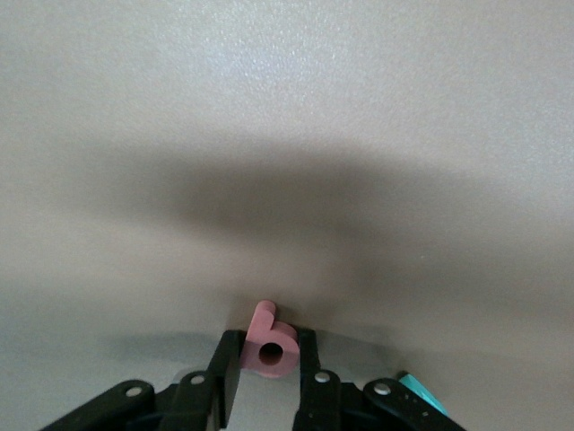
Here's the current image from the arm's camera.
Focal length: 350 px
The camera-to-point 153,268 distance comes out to 5.7 inches.
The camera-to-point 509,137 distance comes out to 5.3 inches.
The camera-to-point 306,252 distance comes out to 5.7 inches.
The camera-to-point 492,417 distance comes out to 6.8 inches.
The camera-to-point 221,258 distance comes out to 5.7 inches.
